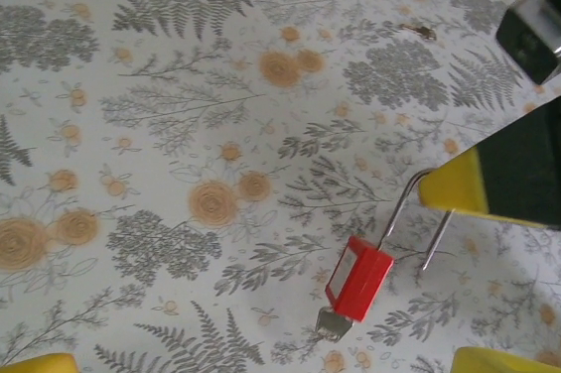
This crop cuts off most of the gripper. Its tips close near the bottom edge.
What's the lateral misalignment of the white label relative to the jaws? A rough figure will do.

In the left-right direction, the white label is displaced from the claw by 55 millimeters right.

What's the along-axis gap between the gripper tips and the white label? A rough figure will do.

Along the tool axis, the white label sits beyond the tool tip by 143 millimeters.

